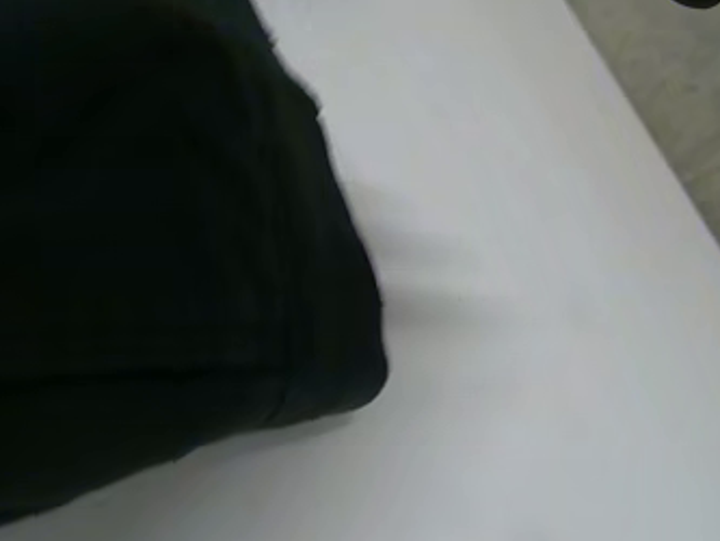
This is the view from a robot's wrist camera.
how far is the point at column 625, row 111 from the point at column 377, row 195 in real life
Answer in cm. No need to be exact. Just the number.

36

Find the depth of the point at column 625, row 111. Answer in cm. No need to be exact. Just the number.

58

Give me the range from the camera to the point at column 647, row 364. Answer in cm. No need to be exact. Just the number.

35

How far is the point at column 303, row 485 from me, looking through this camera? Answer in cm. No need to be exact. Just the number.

18

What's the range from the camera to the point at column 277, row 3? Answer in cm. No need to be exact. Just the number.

30

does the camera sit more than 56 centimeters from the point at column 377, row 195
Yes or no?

No.

